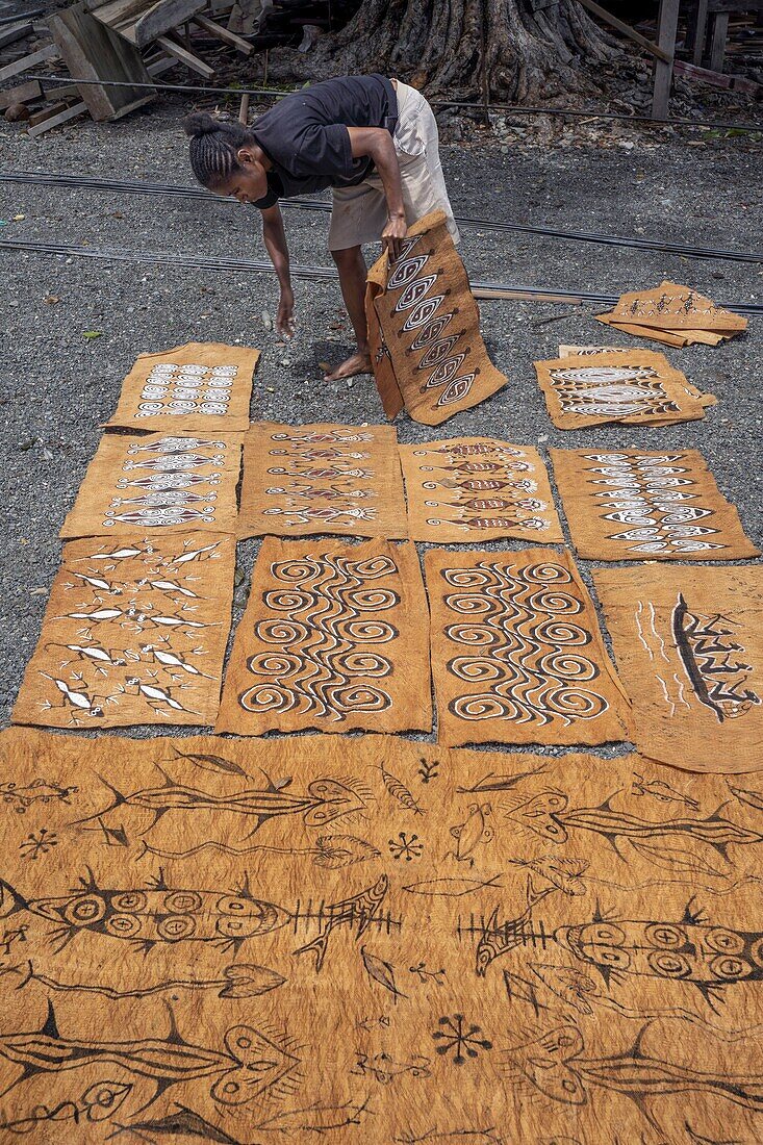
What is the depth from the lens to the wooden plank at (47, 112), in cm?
803.9
